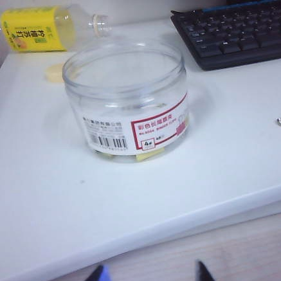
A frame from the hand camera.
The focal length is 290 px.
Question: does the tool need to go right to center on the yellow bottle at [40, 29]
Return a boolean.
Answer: false

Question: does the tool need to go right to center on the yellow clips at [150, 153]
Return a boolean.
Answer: false

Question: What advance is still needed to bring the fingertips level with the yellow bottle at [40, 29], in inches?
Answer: approximately 15.1 inches

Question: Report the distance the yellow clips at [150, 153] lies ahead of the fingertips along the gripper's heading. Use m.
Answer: approximately 0.146 metres

